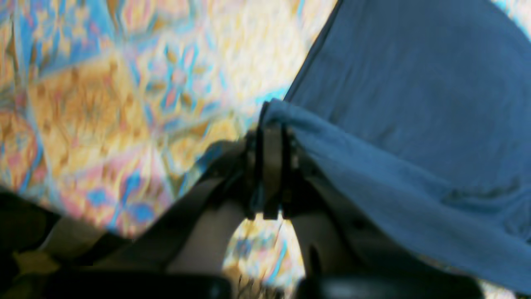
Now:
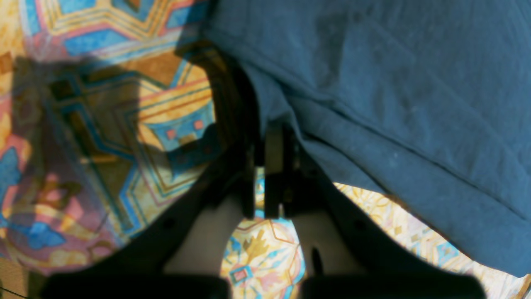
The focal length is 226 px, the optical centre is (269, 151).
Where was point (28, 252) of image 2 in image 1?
[138, 218]
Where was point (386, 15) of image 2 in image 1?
[309, 91]
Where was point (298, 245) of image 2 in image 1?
[279, 225]
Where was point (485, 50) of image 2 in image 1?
[388, 97]
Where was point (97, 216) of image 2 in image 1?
[169, 201]
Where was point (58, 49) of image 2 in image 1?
[161, 126]
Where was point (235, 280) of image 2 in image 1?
[240, 247]
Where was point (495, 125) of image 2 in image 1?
[417, 141]
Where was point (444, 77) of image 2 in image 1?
[361, 116]
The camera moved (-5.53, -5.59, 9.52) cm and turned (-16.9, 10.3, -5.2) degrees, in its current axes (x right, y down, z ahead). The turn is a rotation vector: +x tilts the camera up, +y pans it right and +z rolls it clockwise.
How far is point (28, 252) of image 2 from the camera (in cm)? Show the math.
In image 1: (138, 218)
Lens distortion: too large to triangulate
Depth by eye ~ 10.0 cm
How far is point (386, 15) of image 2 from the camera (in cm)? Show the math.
In image 1: (309, 91)
Lens distortion: small
Corrected for the turn = (309, 91) rotated by (16.9, -10.3, 5.2) degrees = (279, 16)
Disparity in x = 279 - 386 = -107 px
Pixels from centre = 279 - 269 = 10 px
Depth = (focal length * move right - pixels from centre * move ahead) / disparity = (226 * (-5.53) - 10 * 9.52) / (-107) = (-1249.78 - 95.2) / (-107) = -1344.98 / (-107) = 12.6 cm
